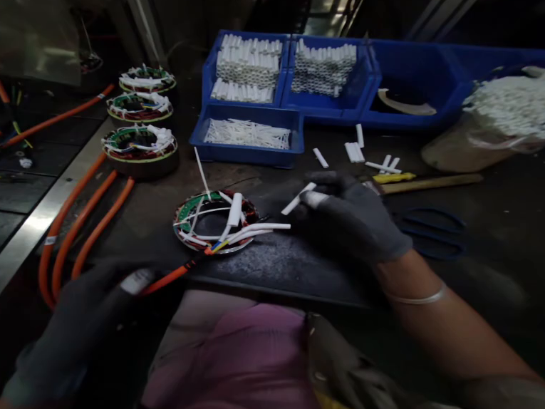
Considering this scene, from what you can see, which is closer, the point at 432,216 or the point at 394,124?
the point at 432,216

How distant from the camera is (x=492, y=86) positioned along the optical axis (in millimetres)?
366

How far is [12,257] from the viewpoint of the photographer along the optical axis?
0.937 ft

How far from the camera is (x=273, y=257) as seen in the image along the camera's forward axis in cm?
35.0

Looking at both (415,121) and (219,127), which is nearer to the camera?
(219,127)

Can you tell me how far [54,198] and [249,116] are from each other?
1.408 ft

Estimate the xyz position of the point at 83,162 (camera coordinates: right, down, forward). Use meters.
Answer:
(-0.358, -0.106, 0.369)

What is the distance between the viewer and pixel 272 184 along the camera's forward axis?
16.42 inches

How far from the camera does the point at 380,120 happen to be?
0.479 meters

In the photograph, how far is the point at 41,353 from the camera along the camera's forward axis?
18.0 centimetres

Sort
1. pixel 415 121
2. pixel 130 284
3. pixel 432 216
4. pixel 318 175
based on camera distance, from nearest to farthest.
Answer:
pixel 130 284, pixel 318 175, pixel 432 216, pixel 415 121

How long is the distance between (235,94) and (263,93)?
6.0cm

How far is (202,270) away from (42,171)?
0.394 m

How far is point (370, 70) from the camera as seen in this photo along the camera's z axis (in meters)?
0.447

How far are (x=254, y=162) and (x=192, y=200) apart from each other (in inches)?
6.72

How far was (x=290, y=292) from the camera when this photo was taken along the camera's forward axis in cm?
33.2

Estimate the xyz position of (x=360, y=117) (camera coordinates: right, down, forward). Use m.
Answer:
(0.165, -0.225, 0.471)

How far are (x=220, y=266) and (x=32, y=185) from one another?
40.4 centimetres

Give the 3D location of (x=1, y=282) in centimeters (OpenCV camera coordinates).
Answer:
(-39.3, 15.2, 26.3)

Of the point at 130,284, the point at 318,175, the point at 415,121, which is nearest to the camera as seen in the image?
the point at 130,284

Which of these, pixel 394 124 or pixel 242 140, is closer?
pixel 242 140

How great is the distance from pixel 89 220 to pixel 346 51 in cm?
67.0

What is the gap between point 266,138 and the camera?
0.456m
